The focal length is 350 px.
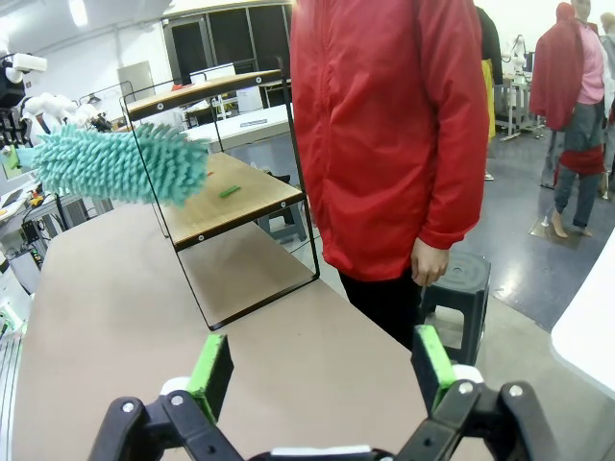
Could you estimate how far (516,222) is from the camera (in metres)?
2.043

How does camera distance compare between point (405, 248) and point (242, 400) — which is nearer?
point (242, 400)

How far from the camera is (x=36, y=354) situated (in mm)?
492

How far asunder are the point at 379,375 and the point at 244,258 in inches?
14.89

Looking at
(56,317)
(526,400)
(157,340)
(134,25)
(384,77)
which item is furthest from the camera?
(134,25)

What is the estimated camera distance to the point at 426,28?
1.347 feet

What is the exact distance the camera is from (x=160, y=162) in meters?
0.409

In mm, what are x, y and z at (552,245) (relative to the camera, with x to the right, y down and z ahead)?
(1493, 38, 1748)

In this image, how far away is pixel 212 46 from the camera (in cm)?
612.6

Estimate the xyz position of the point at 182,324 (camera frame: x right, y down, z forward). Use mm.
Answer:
(-209, 141, 537)

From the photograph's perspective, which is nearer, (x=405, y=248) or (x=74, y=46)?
(x=405, y=248)

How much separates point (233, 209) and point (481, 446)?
445 millimetres

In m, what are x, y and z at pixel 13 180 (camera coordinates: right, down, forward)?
(-2.805, -0.565, 2.401)

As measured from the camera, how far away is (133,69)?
5.143 m

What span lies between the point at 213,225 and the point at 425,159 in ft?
1.100

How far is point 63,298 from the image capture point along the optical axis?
0.648 meters

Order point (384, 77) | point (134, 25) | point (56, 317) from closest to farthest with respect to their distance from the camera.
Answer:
point (384, 77), point (56, 317), point (134, 25)

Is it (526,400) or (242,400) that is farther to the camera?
(242,400)

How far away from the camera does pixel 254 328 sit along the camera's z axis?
50.9 centimetres

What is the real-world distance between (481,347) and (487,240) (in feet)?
2.851

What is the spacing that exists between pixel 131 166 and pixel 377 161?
0.364 metres

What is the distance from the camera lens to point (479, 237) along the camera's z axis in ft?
6.470

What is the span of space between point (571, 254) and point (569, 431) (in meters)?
1.188
